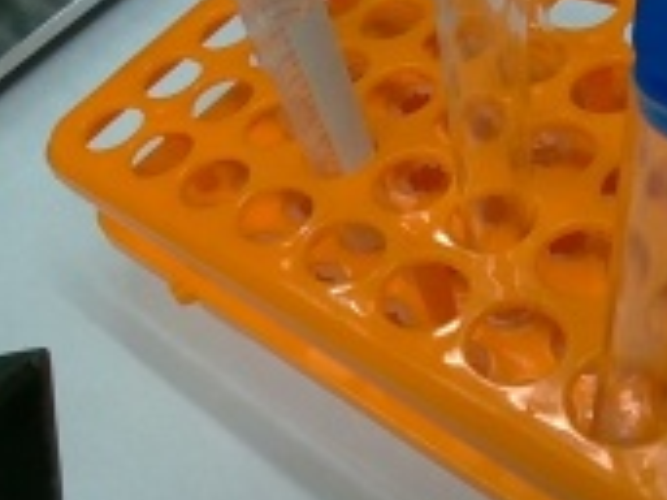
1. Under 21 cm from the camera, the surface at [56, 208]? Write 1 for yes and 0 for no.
0
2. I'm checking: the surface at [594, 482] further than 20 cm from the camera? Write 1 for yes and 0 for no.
0
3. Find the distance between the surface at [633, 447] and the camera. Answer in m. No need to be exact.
0.14 m.
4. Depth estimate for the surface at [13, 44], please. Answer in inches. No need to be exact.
14 in.
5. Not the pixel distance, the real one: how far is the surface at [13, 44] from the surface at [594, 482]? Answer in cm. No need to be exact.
31 cm.
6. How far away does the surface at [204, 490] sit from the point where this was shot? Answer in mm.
210 mm.
